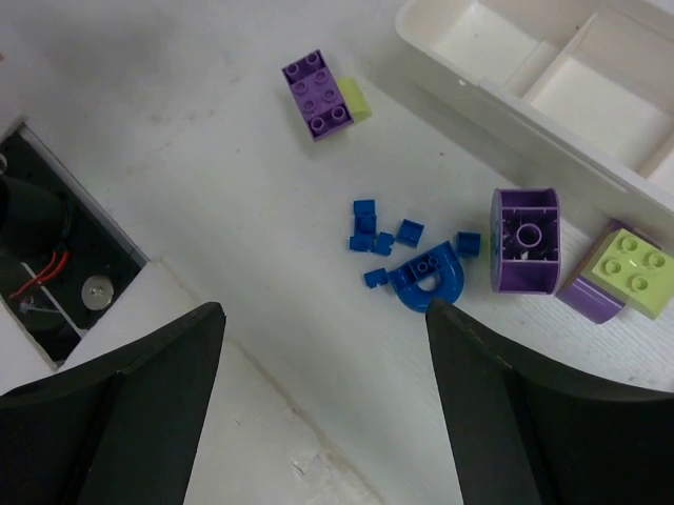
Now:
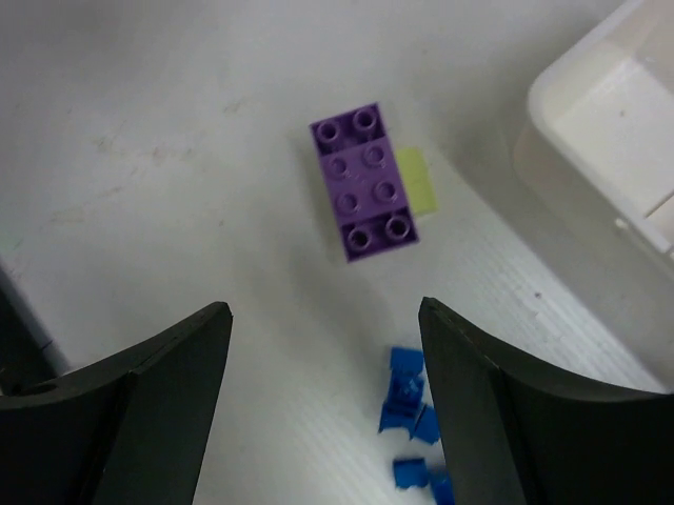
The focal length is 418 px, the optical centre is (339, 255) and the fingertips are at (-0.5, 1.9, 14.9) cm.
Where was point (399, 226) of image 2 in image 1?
[339, 112]
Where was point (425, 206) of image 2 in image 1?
[361, 109]
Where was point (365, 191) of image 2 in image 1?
[317, 97]
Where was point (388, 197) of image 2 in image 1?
[330, 97]
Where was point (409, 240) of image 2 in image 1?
[346, 120]
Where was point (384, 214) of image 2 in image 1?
[330, 108]
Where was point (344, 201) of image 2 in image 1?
[306, 105]
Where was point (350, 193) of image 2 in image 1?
[309, 100]
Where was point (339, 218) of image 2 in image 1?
[305, 116]
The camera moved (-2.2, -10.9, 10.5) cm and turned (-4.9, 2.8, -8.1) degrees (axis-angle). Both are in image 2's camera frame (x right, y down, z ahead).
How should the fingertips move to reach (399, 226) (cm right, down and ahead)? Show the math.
In image 1: (339, 112)
Lens distortion: small
Without the rotation = (339, 112) rotated by (4.9, -2.8, 8.1) degrees = (342, 71)
Parallax in y = 71 - 226 = -155 px
Pixels from centre = 71 - 255 = -184 px
Depth = (focal length × move down - pixels from centre × move ahead) / parallax = (418 × (-10.9) - (-184) × 10.5) / (-155) = (-4556.2 - (-1932)) / (-155) = -2624.2 / (-155) = 16.9 cm
Right of the camera = (x - centre x) × depth / focal length = (399 - 339) × 16.9 / 418 = 2.4 cm
Down from the camera = (y - centre y) × depth / focal length = (226 - 255) × 16.9 / 418 = -1.2 cm
Offset = (right, down, depth) - fingertips = (2.4, -1.2, 16.9) - (-0.5, 1.9, 14.9) = (2.9, -3.1, 2.0) cm
Between the fingers? no
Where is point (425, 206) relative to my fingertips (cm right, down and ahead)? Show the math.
In image 1: (361, 109)
Lens distortion: small
Without the rotation = (361, 109) rotated by (4.9, -2.8, 8.1) degrees = (365, 71)
Parallax in y = 71 - 206 = -135 px
Pixels from centre = 71 - 255 = -184 px
Depth = (focal length × move down - pixels from centre × move ahead) / parallax = (418 × (-10.9) - (-184) × 10.5) / (-135) = (-4556.2 - (-1932)) / (-135) = -2624.2 / (-135) = 19.4 cm
Right of the camera = (x - centre x) × depth / focal length = (425 - 339) × 19.4 / 418 = 4.0 cm
Down from the camera = (y - centre y) × depth / focal length = (206 - 255) × 19.4 / 418 = -2.3 cm
Offset = (right, down, depth) - fingertips = (4.0, -2.3, 19.4) - (-0.5, 1.9, 14.9) = (4.5, -4.2, 4.5) cm
Between the fingers? no
